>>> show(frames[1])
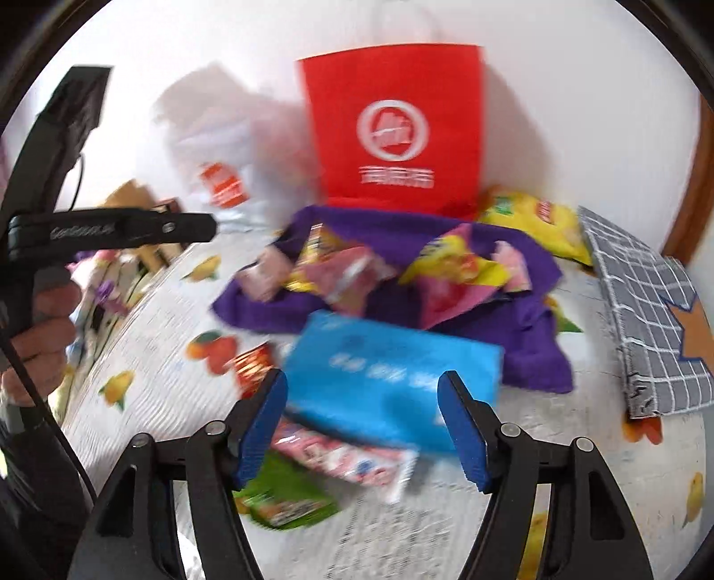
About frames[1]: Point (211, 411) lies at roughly 22.9 cm from the camera.
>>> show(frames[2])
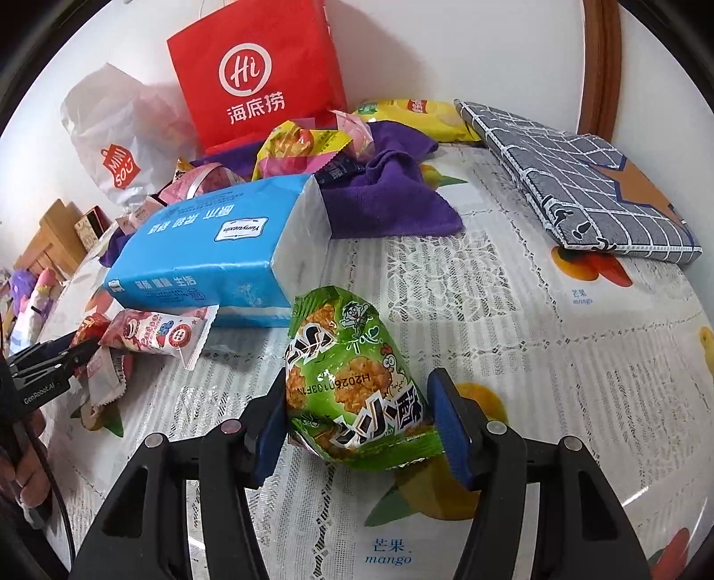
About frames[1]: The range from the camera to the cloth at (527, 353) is 20.1 cm.
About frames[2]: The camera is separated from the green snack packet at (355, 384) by 9.0 cm.
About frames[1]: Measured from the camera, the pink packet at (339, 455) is 16.8 cm away.
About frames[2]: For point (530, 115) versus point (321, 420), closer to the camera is point (321, 420).
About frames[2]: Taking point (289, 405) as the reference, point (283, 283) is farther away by 2.5 cm.
